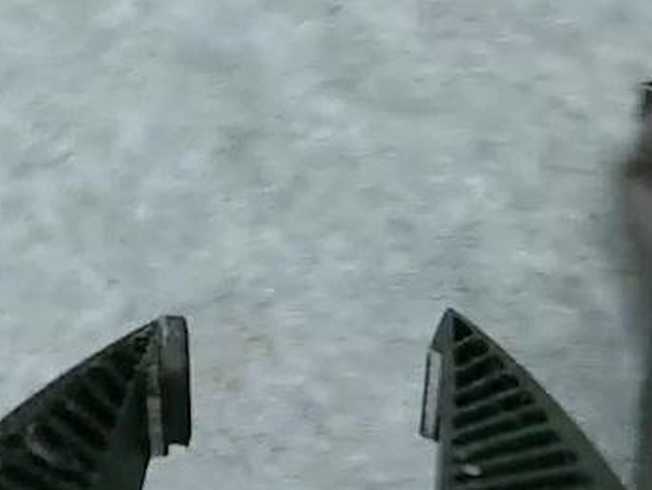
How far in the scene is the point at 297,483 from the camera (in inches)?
11.05

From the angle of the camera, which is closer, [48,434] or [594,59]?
[48,434]

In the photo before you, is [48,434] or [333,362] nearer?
[48,434]

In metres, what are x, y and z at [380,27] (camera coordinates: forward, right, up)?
(0.276, 0.017, 0.069)

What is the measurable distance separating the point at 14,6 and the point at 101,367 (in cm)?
20.6

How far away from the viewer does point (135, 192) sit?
28.1 centimetres

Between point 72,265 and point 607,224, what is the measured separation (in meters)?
0.170

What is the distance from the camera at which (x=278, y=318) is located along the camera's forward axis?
280mm

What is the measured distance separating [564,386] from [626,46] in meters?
0.105

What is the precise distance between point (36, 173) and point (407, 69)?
0.128 metres

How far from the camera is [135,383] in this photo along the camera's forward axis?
11.7 cm

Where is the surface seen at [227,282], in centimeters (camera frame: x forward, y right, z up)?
(28.1, -3.2, -1.3)

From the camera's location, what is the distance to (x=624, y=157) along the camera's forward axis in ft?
0.892

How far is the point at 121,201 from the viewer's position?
0.923 ft

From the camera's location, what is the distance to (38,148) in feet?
0.928

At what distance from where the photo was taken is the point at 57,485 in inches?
3.73

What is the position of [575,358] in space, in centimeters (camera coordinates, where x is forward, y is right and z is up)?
(27.4, 7.5, -3.4)

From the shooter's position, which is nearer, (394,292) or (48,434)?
(48,434)

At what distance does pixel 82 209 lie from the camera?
28.2 cm

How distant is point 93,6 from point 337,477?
174mm
